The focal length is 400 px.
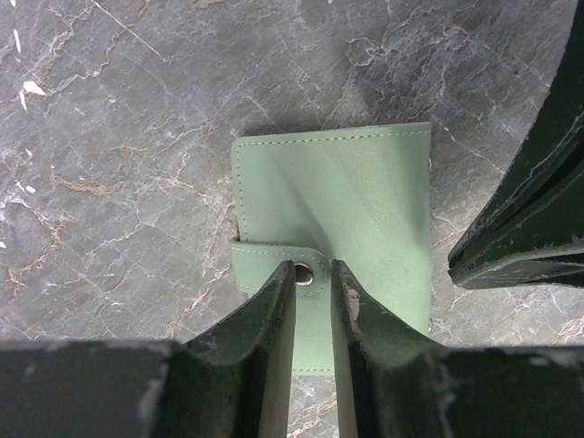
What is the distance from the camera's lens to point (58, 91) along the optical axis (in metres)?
0.162

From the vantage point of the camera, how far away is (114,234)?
0.586 ft

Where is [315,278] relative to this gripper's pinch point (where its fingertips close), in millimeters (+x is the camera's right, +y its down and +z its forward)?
(2, 5, 9)

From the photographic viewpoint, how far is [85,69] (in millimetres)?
159

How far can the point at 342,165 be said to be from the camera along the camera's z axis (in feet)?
0.481

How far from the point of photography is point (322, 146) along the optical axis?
0.146 meters

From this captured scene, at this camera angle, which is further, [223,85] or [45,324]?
[45,324]

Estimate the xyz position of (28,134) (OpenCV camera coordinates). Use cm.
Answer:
(-10.8, -3.5, 16.8)

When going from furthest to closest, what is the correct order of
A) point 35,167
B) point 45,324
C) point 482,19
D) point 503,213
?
point 45,324, point 35,167, point 482,19, point 503,213

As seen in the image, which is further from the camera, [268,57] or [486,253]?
[268,57]

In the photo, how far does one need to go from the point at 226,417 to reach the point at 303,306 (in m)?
0.112

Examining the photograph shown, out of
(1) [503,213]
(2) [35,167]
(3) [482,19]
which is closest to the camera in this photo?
(1) [503,213]

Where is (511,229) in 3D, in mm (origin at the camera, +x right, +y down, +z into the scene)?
(57, 3, 98)

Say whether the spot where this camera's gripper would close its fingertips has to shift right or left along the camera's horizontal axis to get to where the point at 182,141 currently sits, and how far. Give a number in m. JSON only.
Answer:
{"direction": "left", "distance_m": 0.053}

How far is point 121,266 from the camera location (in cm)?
18.3

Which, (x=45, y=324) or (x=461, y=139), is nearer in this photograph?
(x=461, y=139)

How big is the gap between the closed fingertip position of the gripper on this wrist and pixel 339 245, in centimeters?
1.5

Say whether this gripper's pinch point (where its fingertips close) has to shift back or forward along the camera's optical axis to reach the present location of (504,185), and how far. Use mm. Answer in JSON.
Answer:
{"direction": "back", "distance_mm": 49}

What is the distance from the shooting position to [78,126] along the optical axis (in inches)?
6.53

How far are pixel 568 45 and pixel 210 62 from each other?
12.1cm

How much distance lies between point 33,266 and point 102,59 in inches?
3.89

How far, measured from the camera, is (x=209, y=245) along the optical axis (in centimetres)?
17.7

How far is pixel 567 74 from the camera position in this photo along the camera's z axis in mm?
75

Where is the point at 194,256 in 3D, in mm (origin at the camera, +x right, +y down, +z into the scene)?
(-43, 17, 179)

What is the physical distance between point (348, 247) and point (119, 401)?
0.129m

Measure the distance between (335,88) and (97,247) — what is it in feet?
0.409

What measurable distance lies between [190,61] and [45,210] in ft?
0.300
